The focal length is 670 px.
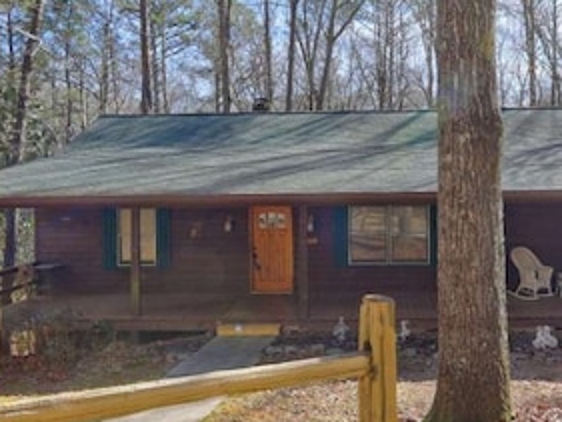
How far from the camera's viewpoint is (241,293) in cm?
1166

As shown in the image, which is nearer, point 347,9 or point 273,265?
point 273,265

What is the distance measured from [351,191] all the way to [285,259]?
274 cm

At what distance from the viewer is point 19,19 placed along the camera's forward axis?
19.7 metres

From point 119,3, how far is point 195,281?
1198cm

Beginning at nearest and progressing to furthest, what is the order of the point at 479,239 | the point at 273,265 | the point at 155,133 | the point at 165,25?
the point at 479,239
the point at 273,265
the point at 155,133
the point at 165,25

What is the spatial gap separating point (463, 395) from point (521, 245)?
6903 millimetres

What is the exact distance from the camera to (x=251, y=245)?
1166cm

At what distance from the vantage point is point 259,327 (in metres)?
9.53

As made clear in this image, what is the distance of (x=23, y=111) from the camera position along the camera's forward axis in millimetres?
18339

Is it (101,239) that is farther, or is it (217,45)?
(217,45)

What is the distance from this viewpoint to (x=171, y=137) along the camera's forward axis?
13.5 metres

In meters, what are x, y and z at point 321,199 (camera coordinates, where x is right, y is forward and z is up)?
(0.57, 9.20, 0.17)

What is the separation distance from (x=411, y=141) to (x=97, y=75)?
14.7m

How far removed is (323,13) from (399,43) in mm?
3497

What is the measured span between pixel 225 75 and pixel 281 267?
29.1 ft

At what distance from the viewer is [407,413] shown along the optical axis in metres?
5.34

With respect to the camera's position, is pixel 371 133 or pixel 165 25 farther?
pixel 165 25

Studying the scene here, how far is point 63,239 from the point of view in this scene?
40.1ft

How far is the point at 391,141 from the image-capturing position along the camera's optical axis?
1227 centimetres

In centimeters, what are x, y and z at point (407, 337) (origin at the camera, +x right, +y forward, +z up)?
(174, 905, -172)

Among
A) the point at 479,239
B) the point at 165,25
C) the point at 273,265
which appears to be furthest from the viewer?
the point at 165,25

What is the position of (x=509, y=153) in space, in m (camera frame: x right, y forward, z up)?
(3.81, 10.78, 0.97)
